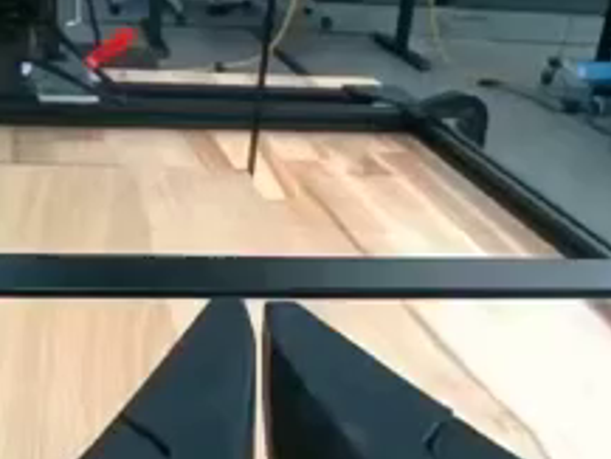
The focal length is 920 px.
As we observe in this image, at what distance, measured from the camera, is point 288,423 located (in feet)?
0.306

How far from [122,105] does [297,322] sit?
68.0 centimetres

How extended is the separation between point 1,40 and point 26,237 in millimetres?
317

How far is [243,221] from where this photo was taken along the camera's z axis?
0.505 meters

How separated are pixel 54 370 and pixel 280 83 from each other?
57.7 centimetres

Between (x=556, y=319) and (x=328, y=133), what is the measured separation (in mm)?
323

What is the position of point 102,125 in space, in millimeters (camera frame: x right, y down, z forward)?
(-170, -87, 747)

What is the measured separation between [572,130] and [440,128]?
3597 mm

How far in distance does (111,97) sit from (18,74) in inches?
3.27

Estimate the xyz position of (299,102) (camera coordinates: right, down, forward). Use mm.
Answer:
(-8, -115, 833)

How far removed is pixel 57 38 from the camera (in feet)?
2.401

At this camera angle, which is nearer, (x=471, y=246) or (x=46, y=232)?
(x=46, y=232)

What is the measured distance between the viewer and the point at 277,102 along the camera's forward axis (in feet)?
2.707

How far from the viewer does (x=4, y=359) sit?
0.345 metres

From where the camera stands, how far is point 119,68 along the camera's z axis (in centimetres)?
84.7

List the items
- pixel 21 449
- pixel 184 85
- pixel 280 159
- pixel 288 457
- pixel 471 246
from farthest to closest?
pixel 184 85, pixel 280 159, pixel 471 246, pixel 21 449, pixel 288 457

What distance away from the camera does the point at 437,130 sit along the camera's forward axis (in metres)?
0.815

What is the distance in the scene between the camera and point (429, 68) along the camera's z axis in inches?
190.32

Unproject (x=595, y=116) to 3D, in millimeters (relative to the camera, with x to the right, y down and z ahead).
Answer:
(1327, -531, 4432)

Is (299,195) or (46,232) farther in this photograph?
(299,195)

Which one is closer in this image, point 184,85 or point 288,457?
point 288,457

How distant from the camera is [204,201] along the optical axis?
1.699 ft

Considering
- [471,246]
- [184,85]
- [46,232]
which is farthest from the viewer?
[184,85]
